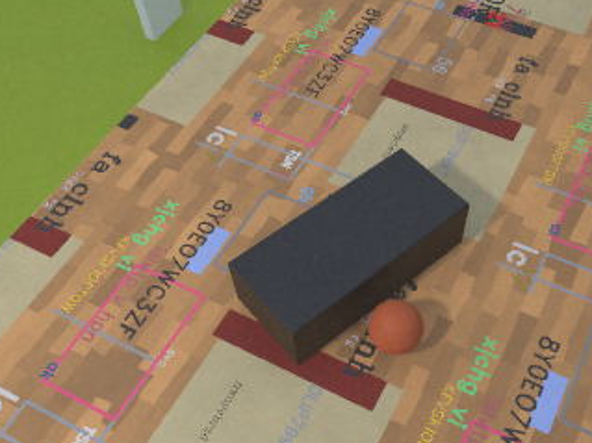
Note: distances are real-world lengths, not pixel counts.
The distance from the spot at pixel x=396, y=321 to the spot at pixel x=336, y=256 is 6.2 cm.
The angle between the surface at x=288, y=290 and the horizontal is 0 degrees.
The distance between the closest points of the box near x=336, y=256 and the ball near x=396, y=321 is 1.0 cm.
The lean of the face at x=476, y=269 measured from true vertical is 90 degrees.
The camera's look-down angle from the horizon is 53 degrees.
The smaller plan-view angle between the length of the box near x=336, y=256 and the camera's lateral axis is 38 degrees.
